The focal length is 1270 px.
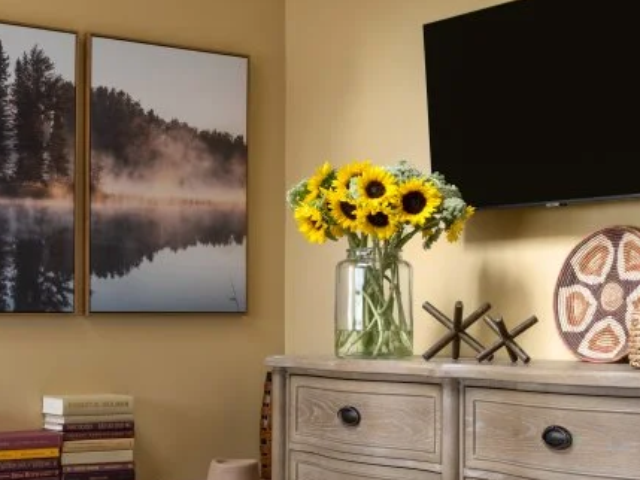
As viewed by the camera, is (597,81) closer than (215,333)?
Yes

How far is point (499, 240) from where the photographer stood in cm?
369

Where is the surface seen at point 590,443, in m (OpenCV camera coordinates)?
(0.58, 0.43, 2.69)

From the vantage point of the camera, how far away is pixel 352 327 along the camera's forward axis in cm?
357

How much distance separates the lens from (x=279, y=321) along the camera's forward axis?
4.55 metres

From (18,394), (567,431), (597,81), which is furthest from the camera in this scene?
(18,394)

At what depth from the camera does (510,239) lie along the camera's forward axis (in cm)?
365

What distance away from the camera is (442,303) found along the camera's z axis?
3.90 metres

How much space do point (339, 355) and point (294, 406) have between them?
19 centimetres

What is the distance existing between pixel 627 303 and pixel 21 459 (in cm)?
185

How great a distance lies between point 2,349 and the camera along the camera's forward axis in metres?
3.96

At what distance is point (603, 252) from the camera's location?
332 cm

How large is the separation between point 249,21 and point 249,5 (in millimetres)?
59

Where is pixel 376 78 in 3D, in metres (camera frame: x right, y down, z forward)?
(0.19, -0.53, 4.19)

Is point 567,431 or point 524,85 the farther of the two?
point 524,85

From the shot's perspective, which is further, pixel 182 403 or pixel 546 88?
pixel 182 403

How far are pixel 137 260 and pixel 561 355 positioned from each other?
4.89 ft

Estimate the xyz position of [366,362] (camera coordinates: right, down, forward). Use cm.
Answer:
(12, 32, 331)

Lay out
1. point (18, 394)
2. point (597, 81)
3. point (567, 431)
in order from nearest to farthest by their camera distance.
1. point (567, 431)
2. point (597, 81)
3. point (18, 394)

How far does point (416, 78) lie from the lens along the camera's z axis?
400 centimetres

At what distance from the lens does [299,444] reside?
11.6 feet

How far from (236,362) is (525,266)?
127 cm

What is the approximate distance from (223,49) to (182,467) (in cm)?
145
